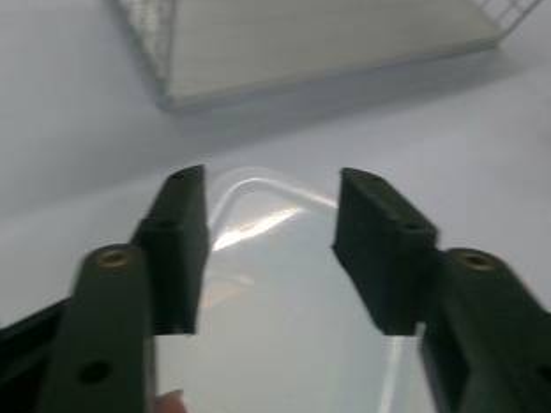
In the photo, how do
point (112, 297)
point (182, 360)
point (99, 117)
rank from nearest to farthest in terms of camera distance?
point (112, 297) < point (182, 360) < point (99, 117)

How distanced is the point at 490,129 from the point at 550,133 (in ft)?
0.25

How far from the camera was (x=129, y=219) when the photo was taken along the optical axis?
21.8cm

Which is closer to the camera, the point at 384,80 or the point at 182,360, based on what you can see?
the point at 182,360

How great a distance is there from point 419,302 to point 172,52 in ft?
0.77

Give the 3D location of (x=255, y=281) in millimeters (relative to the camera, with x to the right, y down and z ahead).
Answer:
(-12, 44, 224)

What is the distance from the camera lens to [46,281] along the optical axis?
0.19m

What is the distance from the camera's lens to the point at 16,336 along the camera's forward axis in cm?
6.3

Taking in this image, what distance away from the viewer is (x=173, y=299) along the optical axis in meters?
0.08

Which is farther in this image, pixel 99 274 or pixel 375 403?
pixel 375 403

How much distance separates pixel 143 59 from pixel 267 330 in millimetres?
212

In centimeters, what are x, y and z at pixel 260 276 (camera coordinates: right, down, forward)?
(-0.9, 4.1, 22.7)

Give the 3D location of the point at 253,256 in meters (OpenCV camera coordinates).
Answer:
(-0.014, 0.030, 0.232)

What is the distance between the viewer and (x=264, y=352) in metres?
0.21

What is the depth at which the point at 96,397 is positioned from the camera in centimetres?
4.6

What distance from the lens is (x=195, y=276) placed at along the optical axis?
0.09 meters

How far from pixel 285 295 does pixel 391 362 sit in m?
0.07

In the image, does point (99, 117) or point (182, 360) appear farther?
point (99, 117)

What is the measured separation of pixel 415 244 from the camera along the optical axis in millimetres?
81

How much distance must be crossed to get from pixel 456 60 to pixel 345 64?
0.16 meters

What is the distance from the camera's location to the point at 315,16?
1.151 feet

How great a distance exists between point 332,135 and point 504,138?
0.18 m

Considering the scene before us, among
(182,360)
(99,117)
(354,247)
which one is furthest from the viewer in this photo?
(99,117)
